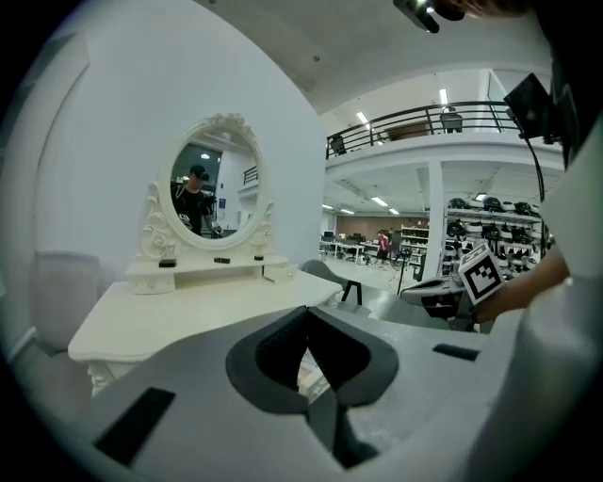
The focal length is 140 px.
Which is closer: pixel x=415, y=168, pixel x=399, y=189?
Pixel x=415, y=168.
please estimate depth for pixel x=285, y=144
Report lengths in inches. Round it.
Looks like 33 inches.
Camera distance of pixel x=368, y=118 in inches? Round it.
Its depth is about 148 inches.
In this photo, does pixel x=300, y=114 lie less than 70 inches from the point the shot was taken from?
Yes.
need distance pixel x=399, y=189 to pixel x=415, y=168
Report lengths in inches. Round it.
66 inches
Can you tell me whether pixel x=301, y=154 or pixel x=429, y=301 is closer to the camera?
Closer: pixel x=429, y=301
